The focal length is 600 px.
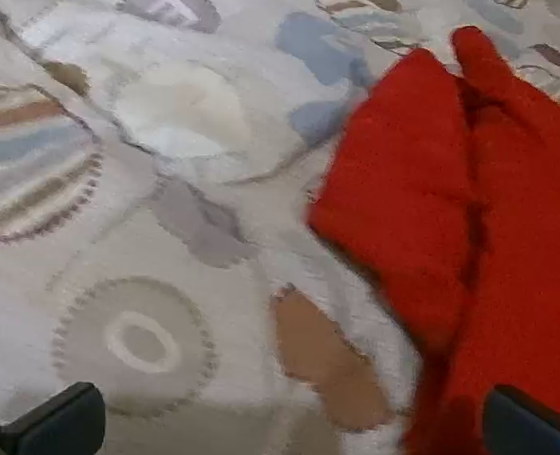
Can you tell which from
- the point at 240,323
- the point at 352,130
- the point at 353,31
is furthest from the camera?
the point at 353,31

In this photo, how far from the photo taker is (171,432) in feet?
0.547

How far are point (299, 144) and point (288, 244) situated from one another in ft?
0.206

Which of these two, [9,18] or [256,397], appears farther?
[9,18]

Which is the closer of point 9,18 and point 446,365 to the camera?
point 446,365

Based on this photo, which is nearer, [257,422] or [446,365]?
[257,422]

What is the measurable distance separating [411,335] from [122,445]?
4.59 inches

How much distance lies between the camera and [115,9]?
11.93 inches

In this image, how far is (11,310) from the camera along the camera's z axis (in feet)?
0.572

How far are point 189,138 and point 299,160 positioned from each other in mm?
51

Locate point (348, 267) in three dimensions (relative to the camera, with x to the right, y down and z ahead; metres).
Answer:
(0.027, 0.016, 0.233)

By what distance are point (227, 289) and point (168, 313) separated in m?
0.025

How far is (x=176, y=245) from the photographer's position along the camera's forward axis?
211 mm

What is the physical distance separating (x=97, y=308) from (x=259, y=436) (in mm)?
66

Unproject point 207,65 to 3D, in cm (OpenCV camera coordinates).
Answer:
(-3.7, -8.1, 28.7)

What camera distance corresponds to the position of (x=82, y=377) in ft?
0.556

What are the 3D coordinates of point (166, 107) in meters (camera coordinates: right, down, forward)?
(-0.052, -0.055, 0.266)

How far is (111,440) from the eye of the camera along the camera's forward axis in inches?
6.28

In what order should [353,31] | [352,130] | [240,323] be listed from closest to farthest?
[240,323], [352,130], [353,31]

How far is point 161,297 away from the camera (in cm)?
19.5

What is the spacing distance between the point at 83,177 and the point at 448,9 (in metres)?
0.378

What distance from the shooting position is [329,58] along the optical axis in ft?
1.034

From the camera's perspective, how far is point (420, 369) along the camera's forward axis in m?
0.215
